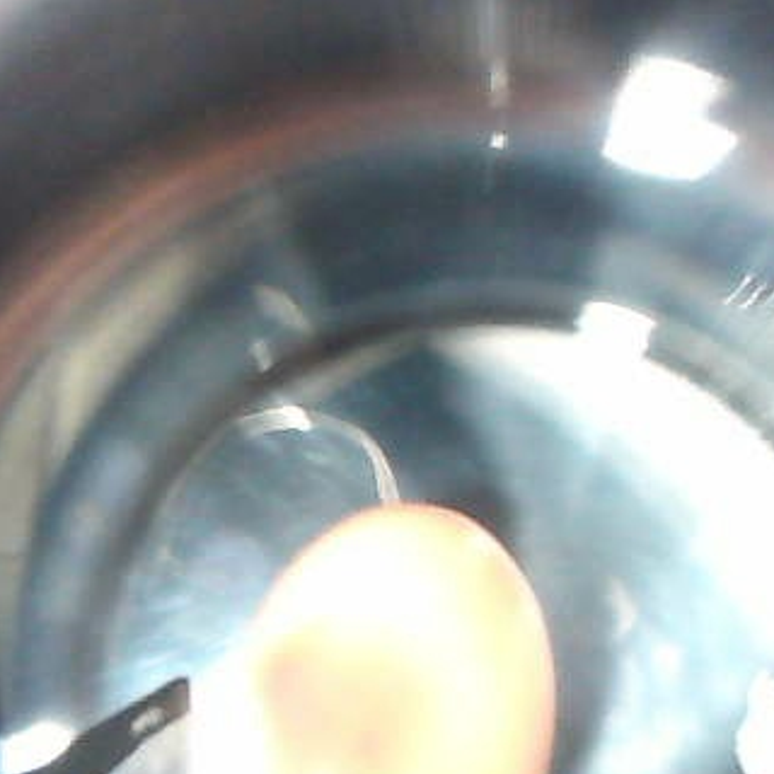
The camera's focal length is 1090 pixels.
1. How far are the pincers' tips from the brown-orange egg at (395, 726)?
10mm
